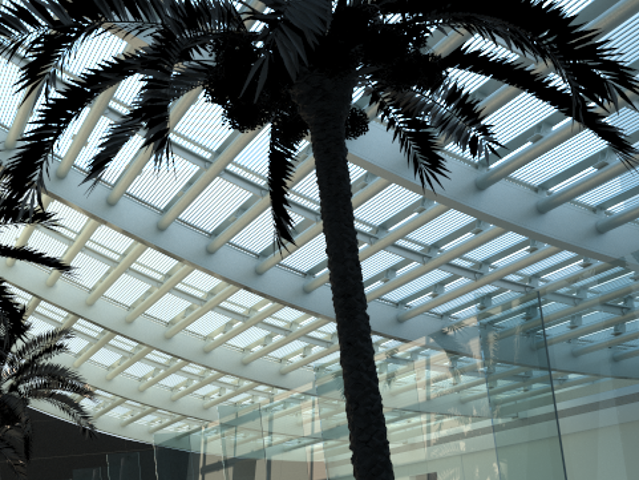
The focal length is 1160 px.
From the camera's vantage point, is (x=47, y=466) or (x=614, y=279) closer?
(x=614, y=279)

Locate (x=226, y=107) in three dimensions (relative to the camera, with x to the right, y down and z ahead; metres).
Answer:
(-0.67, -0.95, 8.46)

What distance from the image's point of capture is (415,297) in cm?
2125

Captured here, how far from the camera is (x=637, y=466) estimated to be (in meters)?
7.13

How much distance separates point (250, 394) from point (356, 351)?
22131mm

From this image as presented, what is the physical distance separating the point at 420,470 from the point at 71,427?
2925cm

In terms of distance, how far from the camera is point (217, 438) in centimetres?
1451

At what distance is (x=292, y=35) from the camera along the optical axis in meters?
6.58

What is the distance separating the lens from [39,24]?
25.6 feet

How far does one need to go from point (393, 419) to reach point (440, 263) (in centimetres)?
839

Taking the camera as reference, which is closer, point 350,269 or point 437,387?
point 350,269

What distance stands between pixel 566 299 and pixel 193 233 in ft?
43.2

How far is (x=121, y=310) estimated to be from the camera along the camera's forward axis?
84.5 ft

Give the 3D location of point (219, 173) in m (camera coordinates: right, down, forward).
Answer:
(-1.50, -0.98, 17.46)

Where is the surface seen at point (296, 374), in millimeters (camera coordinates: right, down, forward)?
(-532, 3157, 27014)

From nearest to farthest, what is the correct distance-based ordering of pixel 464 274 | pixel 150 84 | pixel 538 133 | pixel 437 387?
pixel 150 84 < pixel 437 387 < pixel 538 133 < pixel 464 274

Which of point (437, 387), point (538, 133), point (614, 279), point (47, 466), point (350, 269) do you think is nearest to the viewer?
point (614, 279)

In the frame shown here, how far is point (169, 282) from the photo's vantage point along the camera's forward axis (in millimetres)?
22528

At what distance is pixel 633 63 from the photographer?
1285 centimetres

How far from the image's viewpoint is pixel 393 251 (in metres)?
18.4

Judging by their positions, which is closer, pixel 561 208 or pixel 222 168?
pixel 561 208

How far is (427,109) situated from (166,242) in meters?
10.7

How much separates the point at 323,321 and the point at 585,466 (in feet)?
48.7
